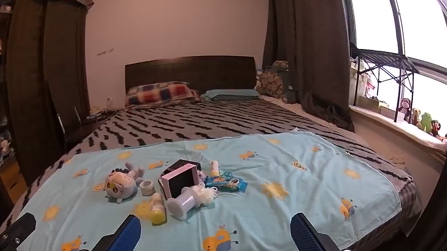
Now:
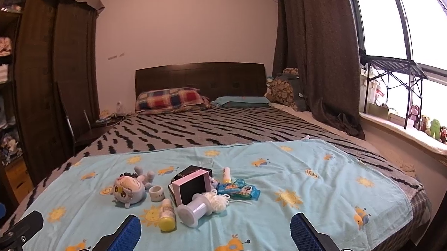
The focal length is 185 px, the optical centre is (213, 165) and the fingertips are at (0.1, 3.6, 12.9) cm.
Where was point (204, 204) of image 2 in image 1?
[193, 197]
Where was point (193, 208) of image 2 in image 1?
[181, 201]
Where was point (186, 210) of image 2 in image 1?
[176, 203]
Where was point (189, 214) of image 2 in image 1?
[178, 207]
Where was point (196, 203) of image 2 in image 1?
[184, 196]
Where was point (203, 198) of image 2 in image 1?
[191, 191]
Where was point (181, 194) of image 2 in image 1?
[170, 187]
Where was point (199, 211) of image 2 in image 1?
[188, 204]
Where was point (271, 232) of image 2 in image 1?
[257, 223]
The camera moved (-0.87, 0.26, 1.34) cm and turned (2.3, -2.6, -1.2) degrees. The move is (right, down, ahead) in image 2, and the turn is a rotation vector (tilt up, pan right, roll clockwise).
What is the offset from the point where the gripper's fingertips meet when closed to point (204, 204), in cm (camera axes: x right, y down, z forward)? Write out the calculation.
In image 1: (193, 197)
Lens distortion: small
Without the rotation = (193, 197) rotated by (-2.3, 2.6, 1.2) degrees = (201, 204)
Parallax in x = 201 - 204 = -3 px, too small to triangulate
Depth by eye ~ 33.4 cm
Right of the camera = (x - centre x) * depth / focal length = (204 - 213) * 33.4 / 185 = -1.6 cm
Down from the camera = (y - centre y) * depth / focal length = (204 - 165) * 33.4 / 185 = 7.0 cm
Offset = (right, down, depth) - fingertips = (-1.6, 7.0, 33.4) - (0.1, 3.6, 12.9) = (-1.7, 3.4, 20.5) cm
Would closing now pinch that exact spot? no
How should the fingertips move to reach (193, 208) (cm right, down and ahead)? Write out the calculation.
In image 1: (181, 201)
Lens distortion: small
Without the rotation = (181, 201) rotated by (-2.3, 2.6, 1.2) degrees = (189, 208)
Parallax in x = 189 - 193 = -4 px, too small to triangulate
Depth by eye ~ 31.6 cm
Right of the camera ~ -3.6 cm
Down from the camera ~ 7.4 cm
Offset = (right, down, depth) - fingertips = (-3.6, 7.4, 31.6) - (0.1, 3.6, 12.9) = (-3.7, 3.8, 18.7) cm
Would closing now pinch that exact spot? no
